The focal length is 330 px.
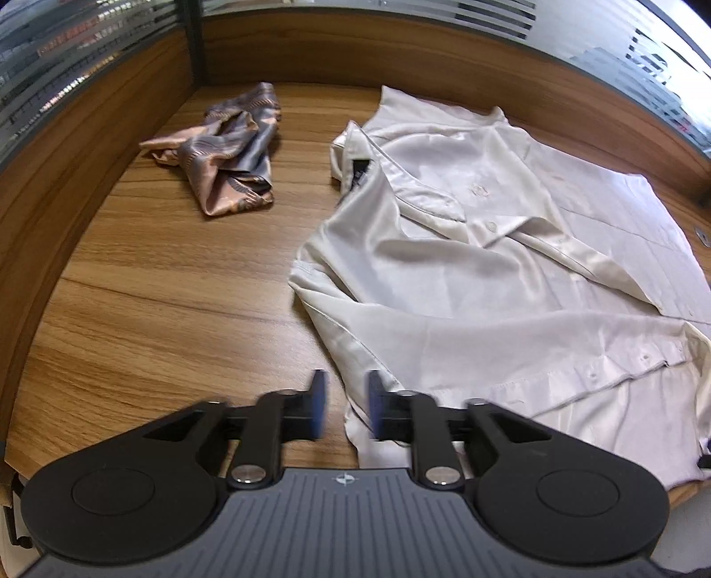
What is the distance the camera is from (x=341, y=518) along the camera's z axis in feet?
0.155

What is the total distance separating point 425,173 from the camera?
327 millimetres

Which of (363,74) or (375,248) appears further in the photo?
(363,74)

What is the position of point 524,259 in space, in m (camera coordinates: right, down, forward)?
(0.163, -0.031, 0.275)

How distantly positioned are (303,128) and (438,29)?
25.7cm

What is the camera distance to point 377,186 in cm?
27.0

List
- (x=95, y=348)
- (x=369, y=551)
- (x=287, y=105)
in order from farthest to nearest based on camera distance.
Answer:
(x=287, y=105) > (x=95, y=348) > (x=369, y=551)

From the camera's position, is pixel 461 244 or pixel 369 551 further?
pixel 461 244

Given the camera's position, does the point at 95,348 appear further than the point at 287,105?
No

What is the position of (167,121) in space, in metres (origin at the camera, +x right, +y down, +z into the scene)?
(-0.265, -0.253, 0.382)

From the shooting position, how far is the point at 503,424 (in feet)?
0.262

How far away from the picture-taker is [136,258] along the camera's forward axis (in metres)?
0.256

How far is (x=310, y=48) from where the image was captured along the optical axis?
0.399m

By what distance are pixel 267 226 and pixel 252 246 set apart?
0.080 ft

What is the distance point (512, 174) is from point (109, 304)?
1.442 ft

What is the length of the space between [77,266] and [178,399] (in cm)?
18.9

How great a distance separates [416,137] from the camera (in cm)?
33.6

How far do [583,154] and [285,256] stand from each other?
1.690 ft

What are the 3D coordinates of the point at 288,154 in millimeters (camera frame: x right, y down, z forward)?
(-66, -154, 340)

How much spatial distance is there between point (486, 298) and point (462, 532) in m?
0.232

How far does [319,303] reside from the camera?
0.219 metres

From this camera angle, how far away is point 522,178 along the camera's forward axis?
33.4 centimetres

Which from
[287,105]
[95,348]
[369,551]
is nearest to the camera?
[369,551]
